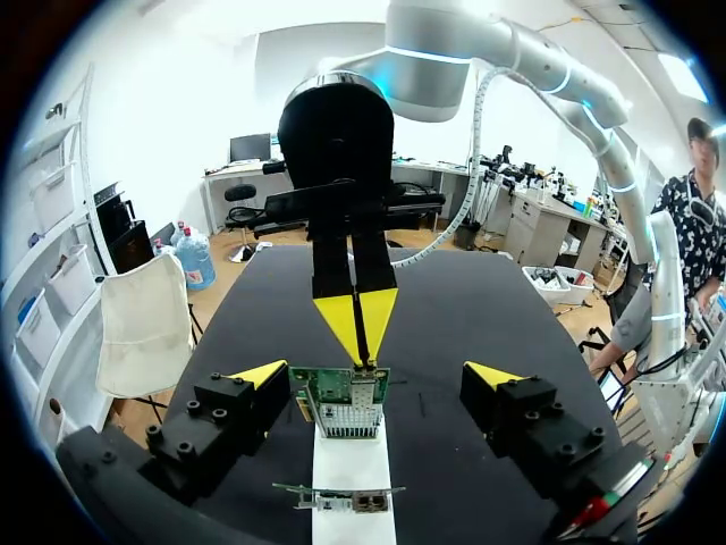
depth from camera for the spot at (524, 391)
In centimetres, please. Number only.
6.5
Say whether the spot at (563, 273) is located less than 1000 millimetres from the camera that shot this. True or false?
False.
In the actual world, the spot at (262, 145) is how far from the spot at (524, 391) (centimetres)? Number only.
317.1
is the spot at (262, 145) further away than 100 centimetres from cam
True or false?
True.
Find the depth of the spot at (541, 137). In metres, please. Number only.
2.171
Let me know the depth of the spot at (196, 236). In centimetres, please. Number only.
144.6
